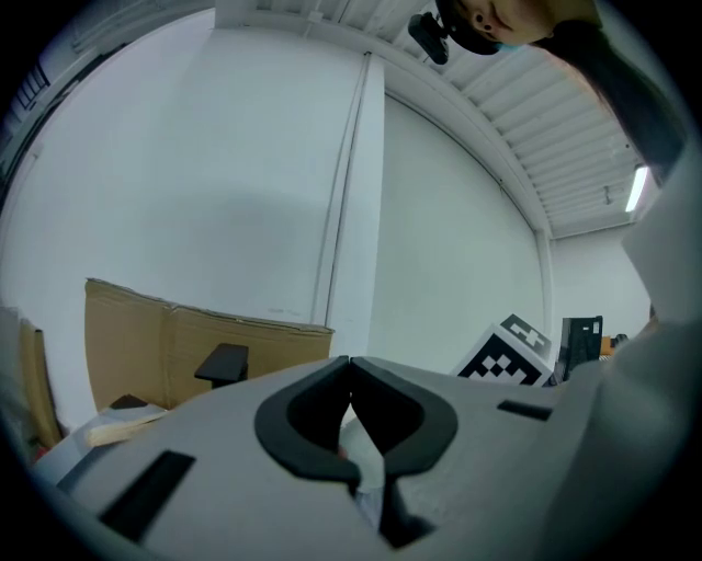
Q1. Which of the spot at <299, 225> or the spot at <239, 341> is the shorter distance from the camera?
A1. spot at <239, 341>

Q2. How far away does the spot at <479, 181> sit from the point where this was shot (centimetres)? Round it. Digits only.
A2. 118

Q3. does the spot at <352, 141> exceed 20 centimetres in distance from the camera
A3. Yes.

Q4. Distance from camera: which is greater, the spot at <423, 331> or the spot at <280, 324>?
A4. spot at <423, 331>

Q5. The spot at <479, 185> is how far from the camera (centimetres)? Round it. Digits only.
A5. 116

